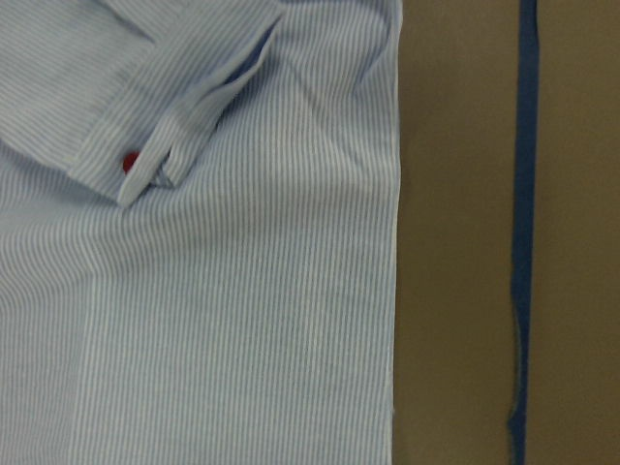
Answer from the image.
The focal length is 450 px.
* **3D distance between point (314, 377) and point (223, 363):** 5 cm
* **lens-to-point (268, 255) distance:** 22 cm
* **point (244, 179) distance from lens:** 20 cm
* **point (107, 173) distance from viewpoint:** 20 cm
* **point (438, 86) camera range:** 21 cm
